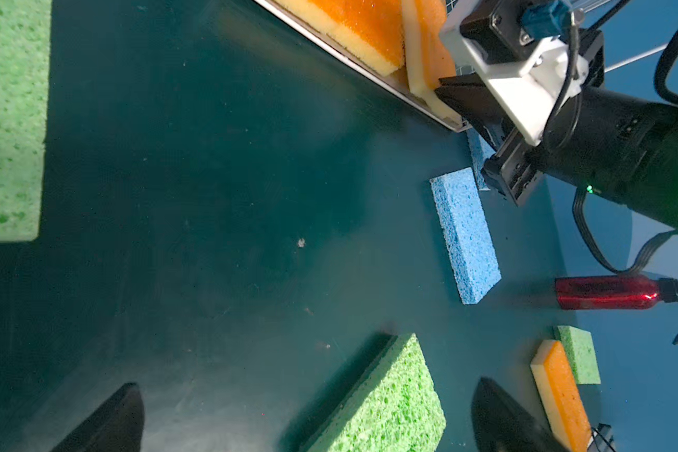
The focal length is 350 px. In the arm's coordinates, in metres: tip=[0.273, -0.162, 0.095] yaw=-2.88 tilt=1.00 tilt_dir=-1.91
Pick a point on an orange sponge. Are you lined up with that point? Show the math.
Orange sponge: at (430, 65)
Spot straight below the gripper: (176, 363)
Offset right in the picture ≈ 0.179 m
Offset up in the picture ≈ 0.204 m
Picture right, in the arm's axes = (cos(yaw), sin(yaw)) = (cos(-2.88), sin(-2.88)) = (-0.966, -0.259)
Picture up, in the arm's axes = (-sin(yaw), cos(yaw)) = (0.259, -0.966)
Move = offset right * picture right + offset up * picture up = 0.179 * (-0.966, -0.259) + 0.204 * (0.259, -0.966) = (-0.120, -0.243) m
Goal = tip + move = (0.273, -0.162) + (-0.120, -0.243) = (0.153, -0.405) m
Length of the move = sqrt((-0.120)^2 + (-0.243)^2) = 0.271 m
Lined up (within 0.02 m)? 0.271 >= 0.02, so no
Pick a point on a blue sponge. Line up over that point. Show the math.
Blue sponge: at (455, 191)
Spot straight below the gripper: (176, 363)
Offset right in the picture ≈ 0.258 m
Offset up in the picture ≈ 0.122 m
Picture right, in the arm's axes = (cos(yaw), sin(yaw)) = (cos(-2.88), sin(-2.88)) = (-0.966, -0.259)
Picture up, in the arm's axes = (-sin(yaw), cos(yaw)) = (0.259, -0.966)
Move = offset right * picture right + offset up * picture up = 0.258 * (-0.966, -0.259) + 0.122 * (0.259, -0.966) = (-0.218, -0.185) m
Goal = tip + move = (0.273, -0.162) + (-0.218, -0.185) = (0.055, -0.347) m
Length of the move = sqrt((-0.218)^2 + (-0.185)^2) = 0.286 m
Lined up before the move (within 0.02 m)? 0.286 >= 0.02, so no
